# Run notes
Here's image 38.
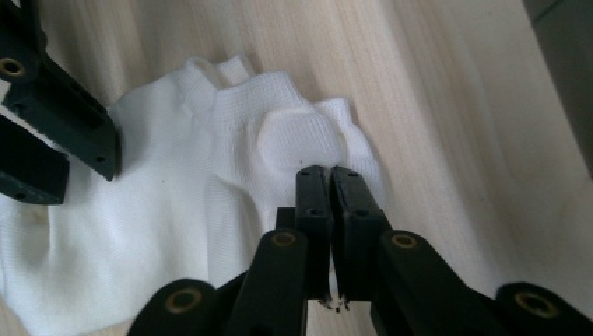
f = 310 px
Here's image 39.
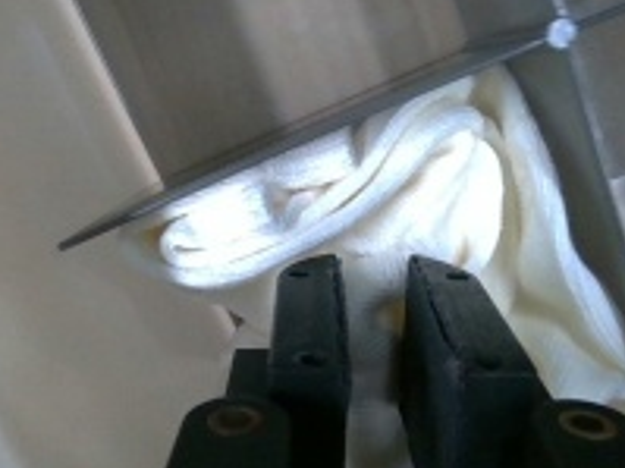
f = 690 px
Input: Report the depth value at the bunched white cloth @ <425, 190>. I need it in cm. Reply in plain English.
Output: 10.2 cm or so.
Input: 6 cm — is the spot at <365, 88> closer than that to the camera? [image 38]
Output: No
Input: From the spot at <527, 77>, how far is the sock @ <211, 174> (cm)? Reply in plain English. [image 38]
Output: About 12.0 cm apart.
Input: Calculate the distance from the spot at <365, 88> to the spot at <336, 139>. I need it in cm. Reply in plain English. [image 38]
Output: Looks like 3.3 cm.
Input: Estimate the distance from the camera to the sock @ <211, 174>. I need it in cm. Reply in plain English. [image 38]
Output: It's 11.5 cm away.
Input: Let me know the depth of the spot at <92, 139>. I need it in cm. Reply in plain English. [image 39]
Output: Roughly 14.1 cm from the viewpoint.
